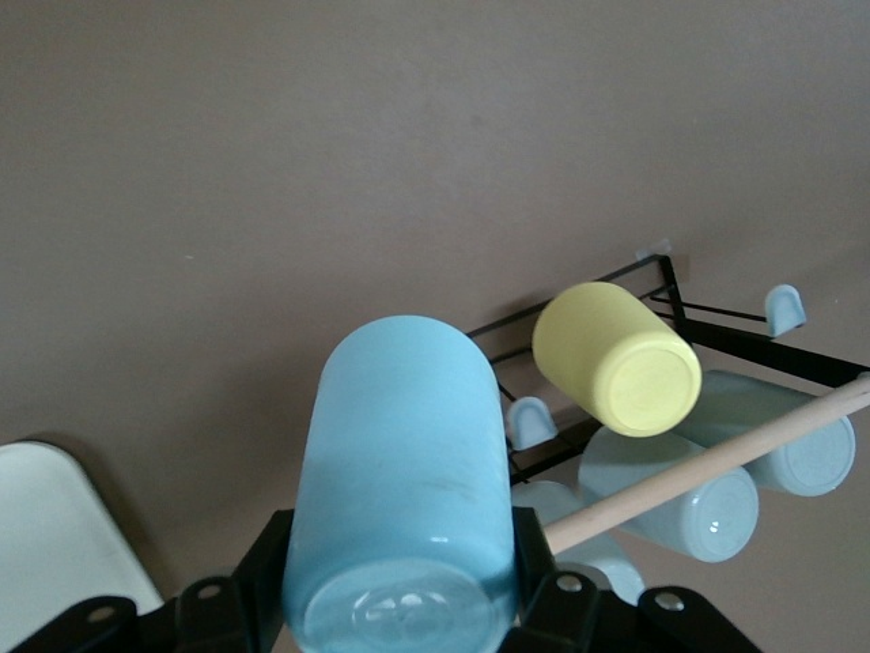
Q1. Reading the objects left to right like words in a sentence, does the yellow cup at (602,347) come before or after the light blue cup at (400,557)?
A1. after

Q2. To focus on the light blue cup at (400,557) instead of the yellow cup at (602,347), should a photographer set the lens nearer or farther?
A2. nearer

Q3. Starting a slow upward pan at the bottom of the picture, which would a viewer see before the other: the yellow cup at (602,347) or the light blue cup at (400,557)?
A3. the light blue cup

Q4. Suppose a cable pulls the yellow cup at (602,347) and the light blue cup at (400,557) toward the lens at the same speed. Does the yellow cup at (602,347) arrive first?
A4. no

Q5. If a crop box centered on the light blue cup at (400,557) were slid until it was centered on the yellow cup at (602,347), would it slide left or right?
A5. right

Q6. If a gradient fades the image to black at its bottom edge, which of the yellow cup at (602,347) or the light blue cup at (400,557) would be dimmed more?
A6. the light blue cup

